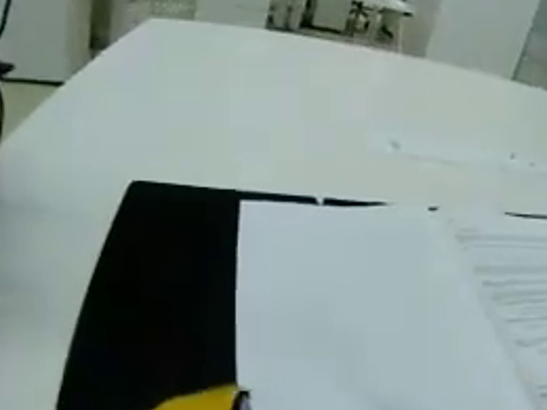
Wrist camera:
Q: Of pixel <291, 70> and pixel <308, 24>, which has the smaller depth?
[a] pixel <308, 24>
[b] pixel <291, 70>
A: [b]
Q: Looking at this photo, what's the depth of pixel <398, 293>?
[a] 0.633 meters
[b] 0.325 meters
A: [b]
Q: Would pixel <308, 352> be more than 0.5 meters from the camera in this shot?
[a] No
[b] Yes
A: [a]
Q: Distance of pixel <78, 305> relative to pixel <524, 259>?
[a] 0.231 meters
[b] 0.382 meters
A: [b]
Q: Please report the distance between the lens and pixel <78, 305>.
[a] 0.162 meters
[b] 0.288 meters
[c] 0.509 meters
[d] 0.092 meters
A: [b]
Q: Of pixel <524, 259> and pixel <129, 112>, is the latter farther from the camera?
[a] Yes
[b] No
A: [a]
